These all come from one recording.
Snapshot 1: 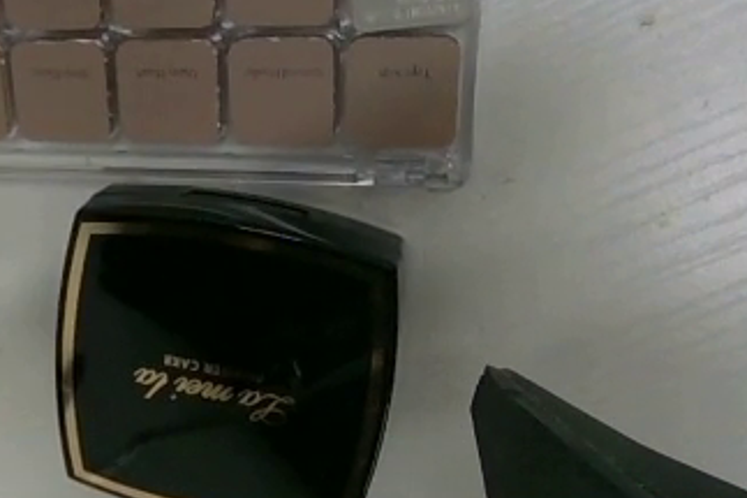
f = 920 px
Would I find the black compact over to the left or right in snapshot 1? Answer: left
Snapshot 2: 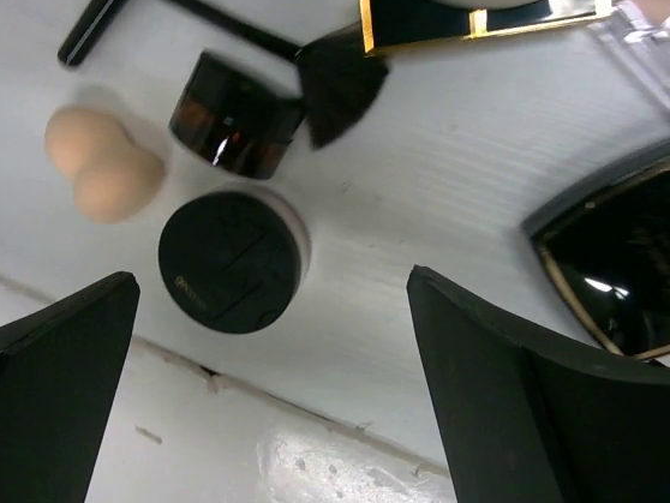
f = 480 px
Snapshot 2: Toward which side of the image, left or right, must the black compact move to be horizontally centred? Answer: right
